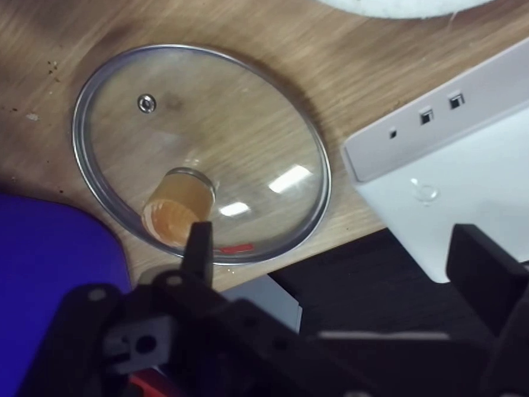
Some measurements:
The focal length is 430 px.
Moving sideways, through which edge could the brown wooden knob leave the frame only after the longer trip: right or left?
a. left
b. right
b.
Is more or less of the brown wooden knob found on the photo's left half than on its right half?
a. more
b. less
a.
